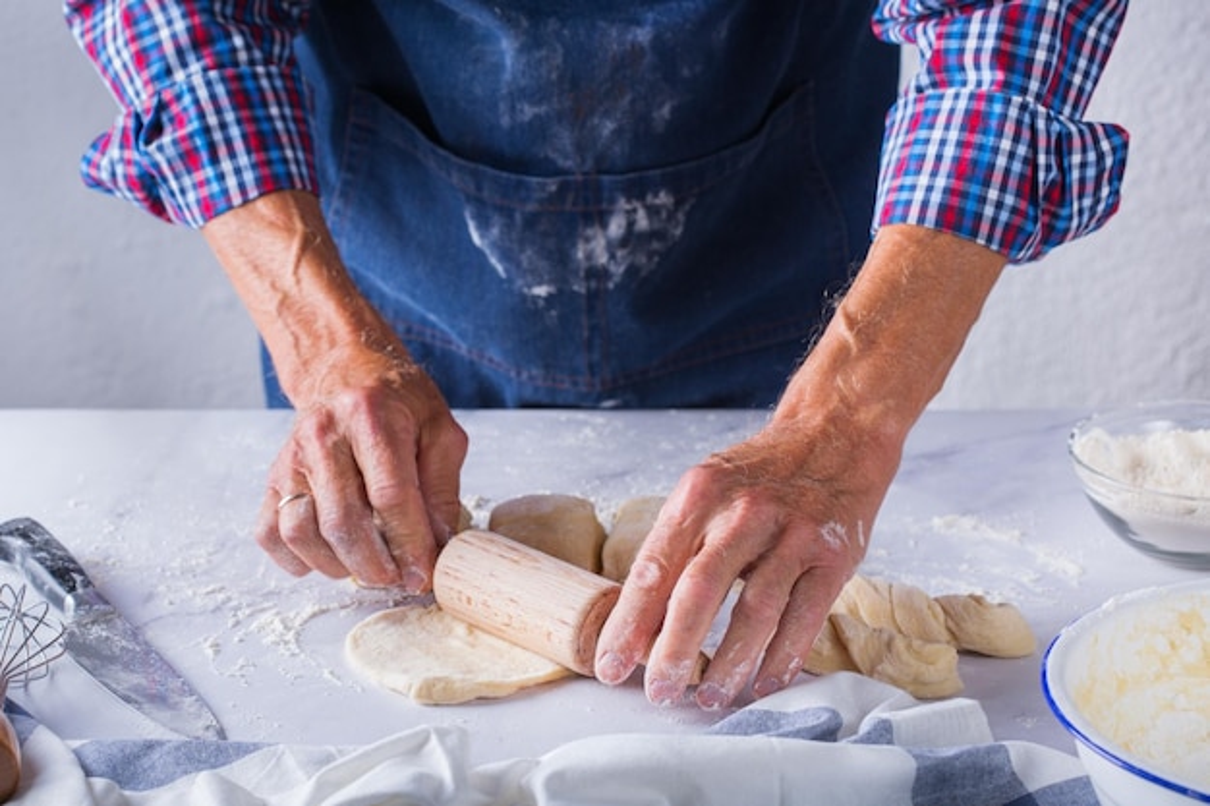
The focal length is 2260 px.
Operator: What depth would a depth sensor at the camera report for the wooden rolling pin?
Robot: 118 cm
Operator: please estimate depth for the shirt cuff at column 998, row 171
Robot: 128 cm
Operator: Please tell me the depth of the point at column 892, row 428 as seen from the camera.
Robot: 123 cm
